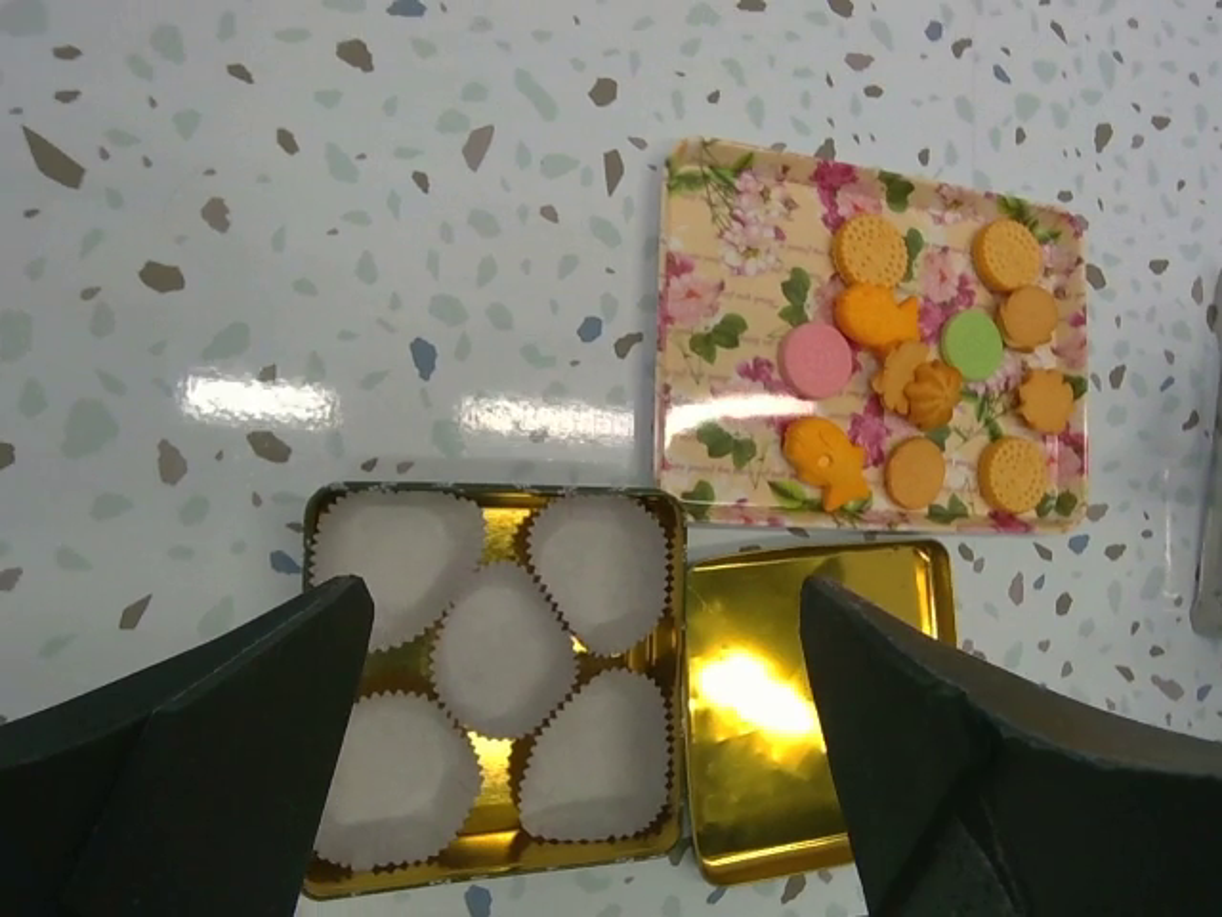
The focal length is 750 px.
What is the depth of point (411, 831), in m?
0.34
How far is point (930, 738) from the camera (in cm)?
8.7
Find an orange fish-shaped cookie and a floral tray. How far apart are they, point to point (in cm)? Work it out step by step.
Orange fish-shaped cookie: at (821, 453), depth ≈ 41.5 cm
Floral tray: at (753, 214), depth ≈ 43.0 cm
Offset in the image plane ≈ 14.3 cm
Depth offset = 43.0 − 41.5 = 1.5 cm
Total distance = √(offset in the image plane² + depth offset²) = √(14.3² + 1.5²) = 14.4 cm
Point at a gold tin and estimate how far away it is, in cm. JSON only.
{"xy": [766, 810], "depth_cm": 41.1}
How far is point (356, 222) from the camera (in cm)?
36.9
